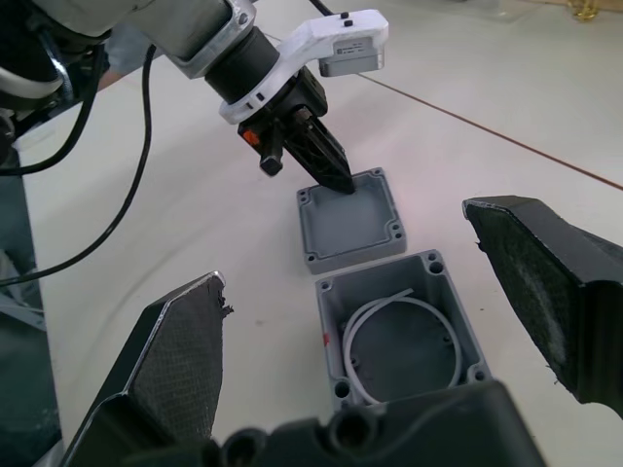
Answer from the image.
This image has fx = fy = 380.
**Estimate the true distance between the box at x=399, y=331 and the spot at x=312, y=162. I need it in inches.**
5.3 inches

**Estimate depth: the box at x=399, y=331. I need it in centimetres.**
21.9 centimetres

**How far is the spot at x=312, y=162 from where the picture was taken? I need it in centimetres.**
28.4 centimetres

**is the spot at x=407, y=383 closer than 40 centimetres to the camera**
yep

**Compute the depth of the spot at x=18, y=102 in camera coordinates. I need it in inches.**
8.7 inches

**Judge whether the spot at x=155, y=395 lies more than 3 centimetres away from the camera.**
yep

